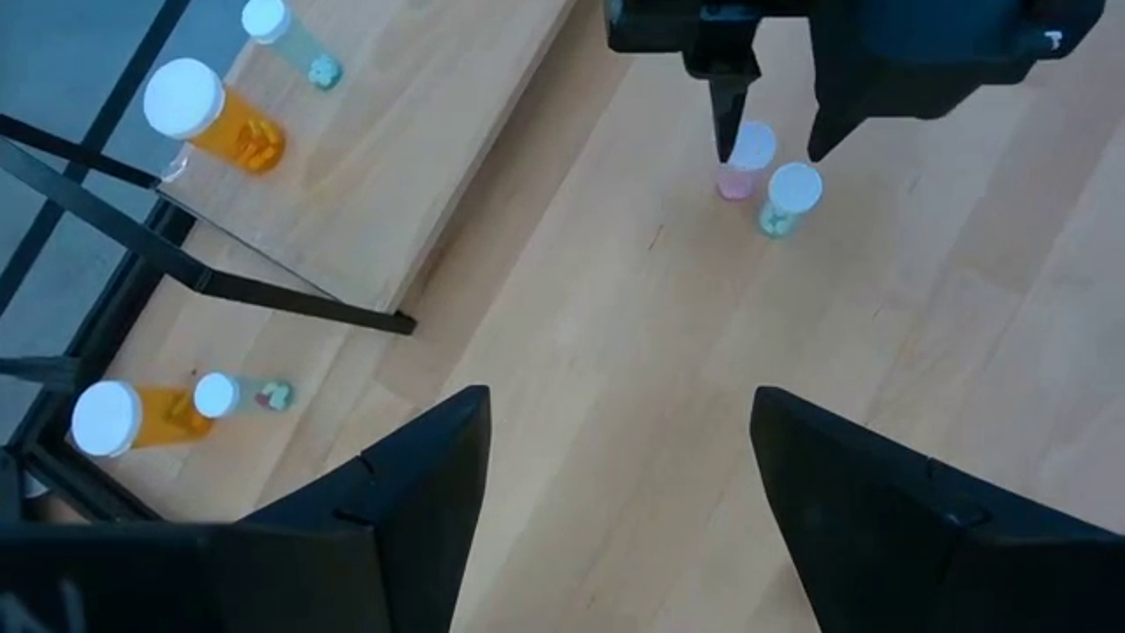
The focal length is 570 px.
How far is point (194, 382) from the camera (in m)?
0.41
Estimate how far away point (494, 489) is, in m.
0.37
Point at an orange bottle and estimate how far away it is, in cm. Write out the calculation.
Position in the image: (197, 111)
Edges: (200, 148), (230, 89)
Span in the image = sqrt((230 - 200)^2 + (148 - 89)^2) = 66 px
Real span: about 3.9 cm
Distance from the camera = focal length * real span / span in the image = 570 * 3.9 / 66 = 33.7 cm
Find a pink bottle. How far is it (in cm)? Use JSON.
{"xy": [756, 143], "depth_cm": 30.5}
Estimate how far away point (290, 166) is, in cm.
37.4
